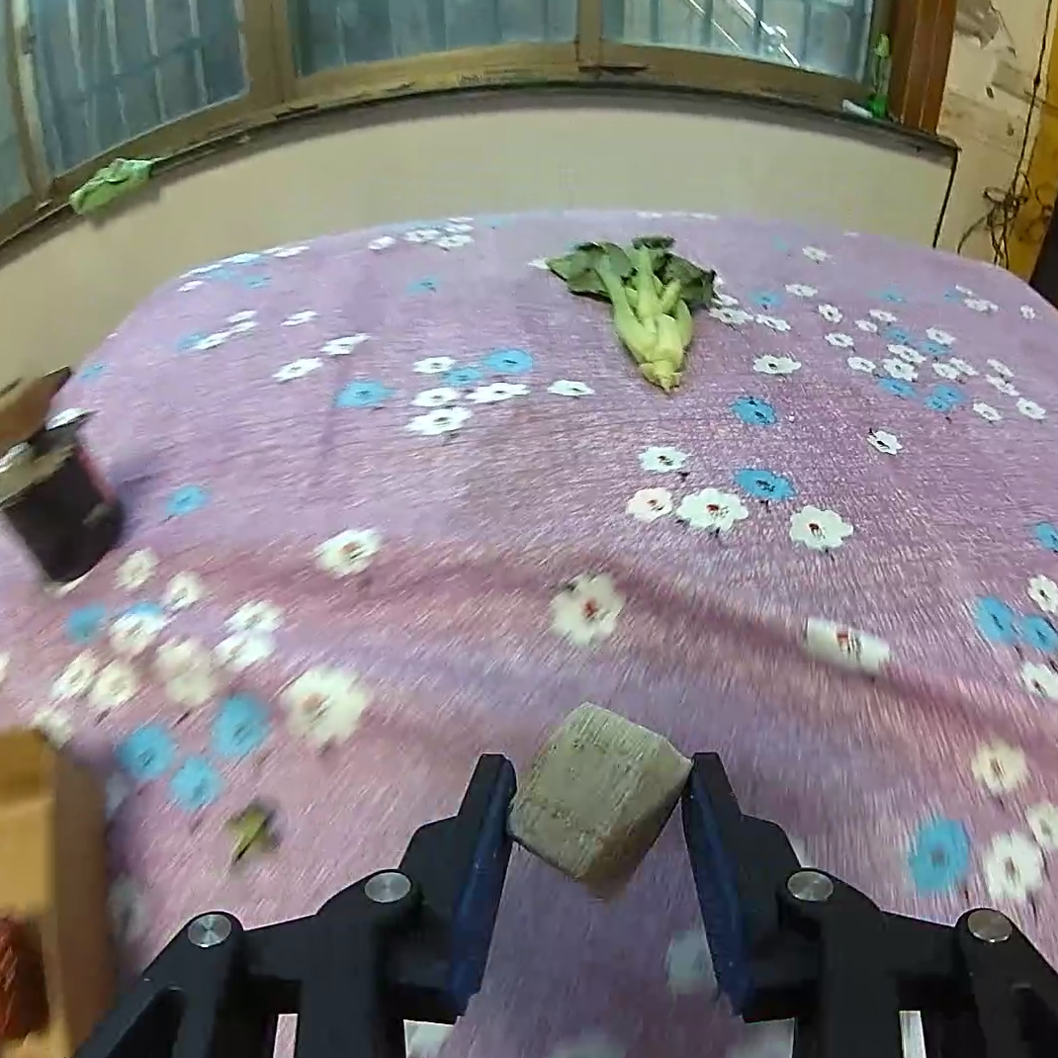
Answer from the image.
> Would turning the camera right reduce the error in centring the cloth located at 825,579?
yes
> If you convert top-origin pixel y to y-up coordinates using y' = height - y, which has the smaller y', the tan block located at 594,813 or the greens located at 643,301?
the tan block
